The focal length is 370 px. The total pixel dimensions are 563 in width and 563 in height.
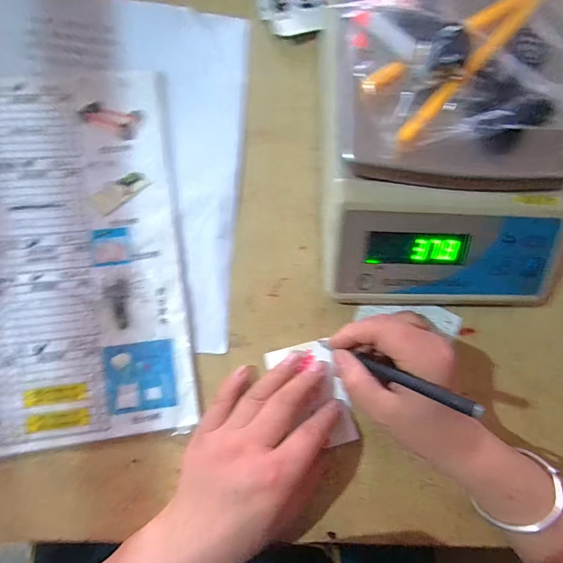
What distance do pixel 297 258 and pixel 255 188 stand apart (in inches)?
2.77

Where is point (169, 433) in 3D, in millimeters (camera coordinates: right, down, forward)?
(-90, 124, 283)

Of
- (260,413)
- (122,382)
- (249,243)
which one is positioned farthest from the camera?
(249,243)

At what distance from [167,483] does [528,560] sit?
0.971 feet

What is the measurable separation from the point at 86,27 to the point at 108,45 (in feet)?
0.071

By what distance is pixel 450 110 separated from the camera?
0.265m

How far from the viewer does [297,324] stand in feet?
1.035

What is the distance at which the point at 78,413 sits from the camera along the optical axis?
0.278 m

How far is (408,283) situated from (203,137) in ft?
0.693

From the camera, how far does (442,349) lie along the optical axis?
231mm

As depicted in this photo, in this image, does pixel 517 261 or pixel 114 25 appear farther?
pixel 114 25

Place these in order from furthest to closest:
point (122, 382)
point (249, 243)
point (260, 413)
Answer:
point (249, 243) → point (122, 382) → point (260, 413)

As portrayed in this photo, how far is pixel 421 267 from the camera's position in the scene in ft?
0.988

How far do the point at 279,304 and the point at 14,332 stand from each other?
0.677 ft

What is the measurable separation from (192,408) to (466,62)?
0.321m

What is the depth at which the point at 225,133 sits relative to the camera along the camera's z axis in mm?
339

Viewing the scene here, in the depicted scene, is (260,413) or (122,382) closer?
(260,413)

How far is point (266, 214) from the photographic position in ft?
1.076

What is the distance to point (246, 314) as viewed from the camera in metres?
0.309

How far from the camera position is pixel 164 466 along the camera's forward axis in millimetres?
277

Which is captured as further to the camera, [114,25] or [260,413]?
[114,25]

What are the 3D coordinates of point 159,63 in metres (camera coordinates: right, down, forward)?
(-0.101, -0.178, 0.343)

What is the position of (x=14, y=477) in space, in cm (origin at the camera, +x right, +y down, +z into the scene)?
(-20.4, 15.1, 26.8)
